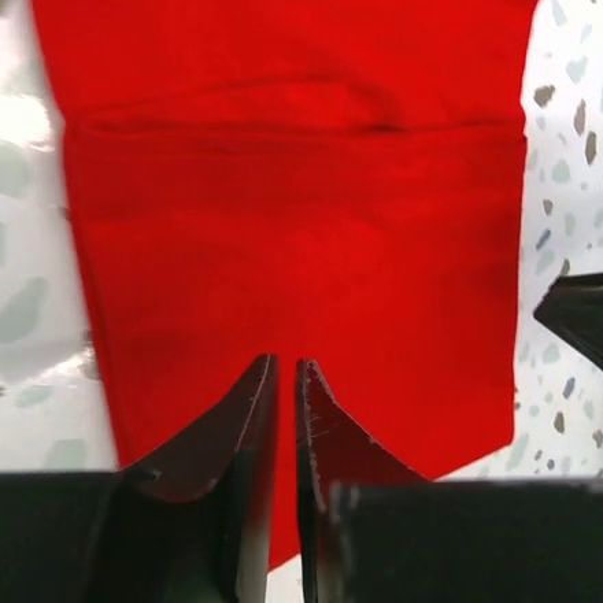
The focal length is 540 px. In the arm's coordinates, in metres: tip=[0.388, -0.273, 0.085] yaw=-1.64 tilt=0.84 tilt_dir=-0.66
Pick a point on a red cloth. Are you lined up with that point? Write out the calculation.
Red cloth: at (293, 143)
Where the gripper would land if lowered vertically: (203, 318)
Offset right in the image ≈ 0.038 m
Offset up in the image ≈ 0.066 m
Image right, in the arm's axes = (cos(yaw), sin(yaw)) = (cos(-1.64), sin(-1.64)) = (-0.069, -0.998)
Image up, in the arm's axes = (-sin(yaw), cos(yaw)) = (0.998, -0.069)
Move = offset right × image right + offset up × image up = 0.038 × (-0.069, -0.998) + 0.066 × (0.998, -0.069) = (0.063, -0.042) m
Target = tip + move = (0.388, -0.273) + (0.063, -0.042) = (0.451, -0.315) m
Length of the move = √(0.063² + (-0.042)²) = 0.076 m
Lined up (within 0.02 m)? 0.076 ≥ 0.02, so no
